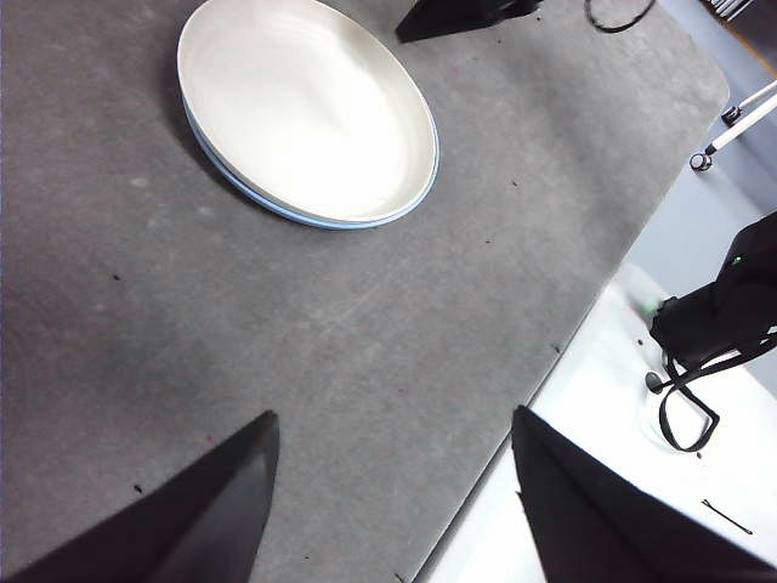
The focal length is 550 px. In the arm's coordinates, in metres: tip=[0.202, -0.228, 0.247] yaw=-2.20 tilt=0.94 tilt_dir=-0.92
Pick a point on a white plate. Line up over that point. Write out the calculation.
White plate: at (305, 111)
Spot straight below the gripper: (247, 538)
Gap right in the image ~ 0.001 m
Gap up in the image ~ 0.310 m
Image right, in the arm's axes = (cos(yaw), sin(yaw)) = (cos(-2.20), sin(-2.20)) = (-0.589, -0.808)
Image up, in the arm's axes = (-sin(yaw), cos(yaw)) = (0.808, -0.589)
Move = gap right * image right + gap up * image up = 0.001 * (-0.589, -0.808) + 0.310 * (0.808, -0.589) = (0.250, -0.183) m
Goal = tip + move = (0.202, -0.228) + (0.250, -0.183) = (0.452, -0.411) m
Distance to move = sqrt(0.250**2 + (-0.183)**2) = 0.310 m
Lined up before moving (within 0.02 m)? 0.310 >= 0.02, so no
